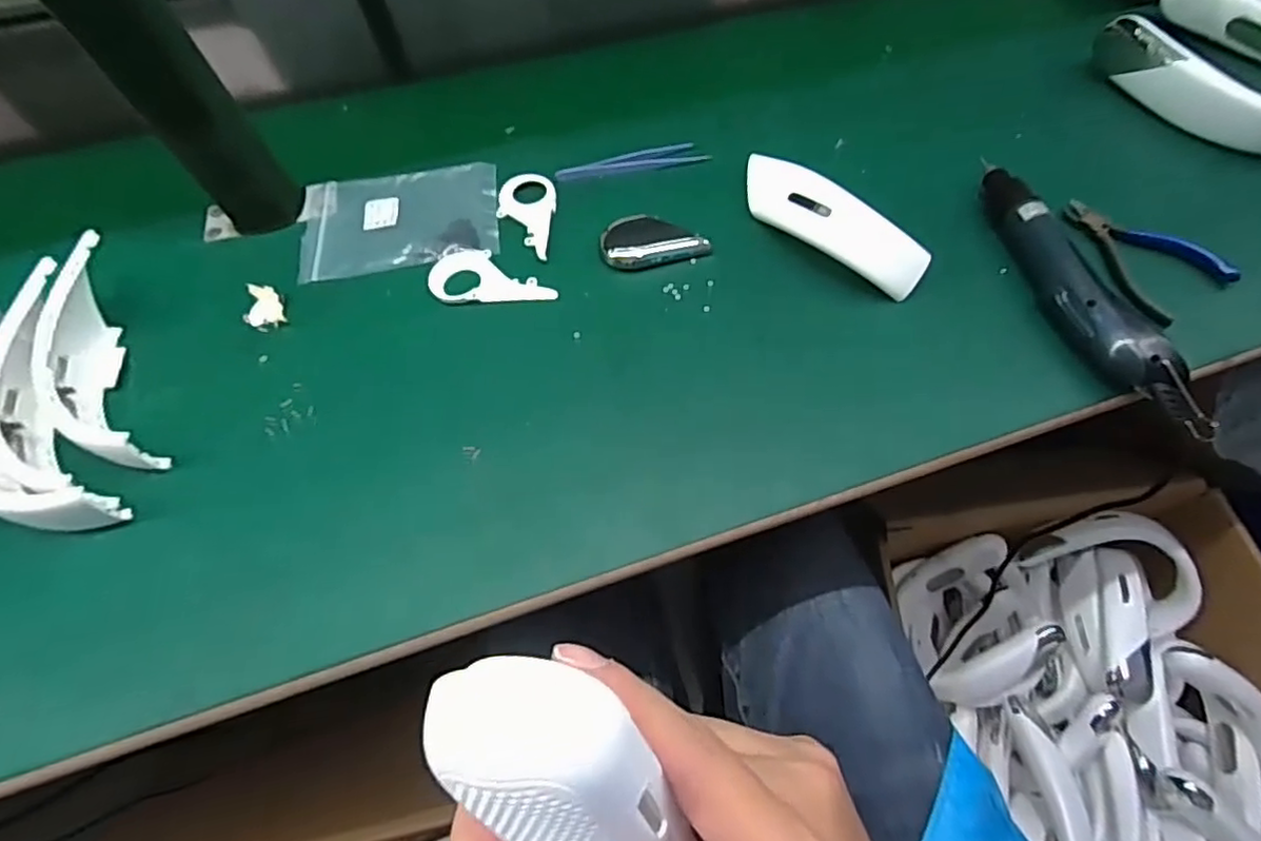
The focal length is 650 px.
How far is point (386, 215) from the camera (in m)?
0.520
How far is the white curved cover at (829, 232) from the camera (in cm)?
48.8
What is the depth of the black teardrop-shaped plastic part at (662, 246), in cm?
50.9
